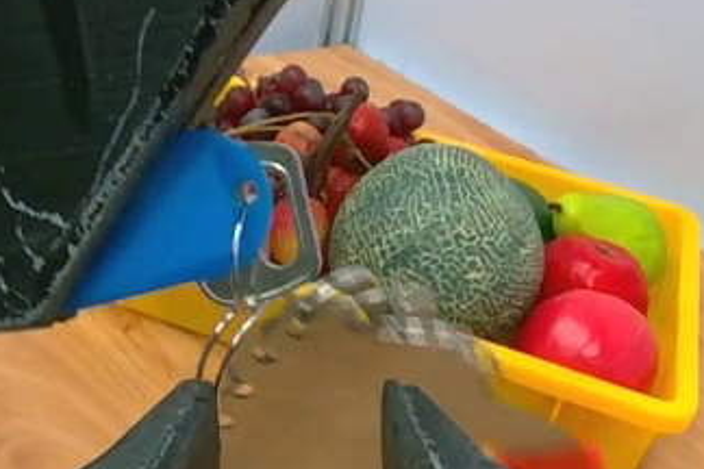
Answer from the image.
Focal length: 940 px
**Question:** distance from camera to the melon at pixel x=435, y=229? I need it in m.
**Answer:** 0.477

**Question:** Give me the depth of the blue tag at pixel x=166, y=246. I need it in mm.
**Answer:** 140

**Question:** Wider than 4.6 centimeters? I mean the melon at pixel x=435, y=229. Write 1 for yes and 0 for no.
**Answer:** 1

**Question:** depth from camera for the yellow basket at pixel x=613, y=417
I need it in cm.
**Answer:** 45.5

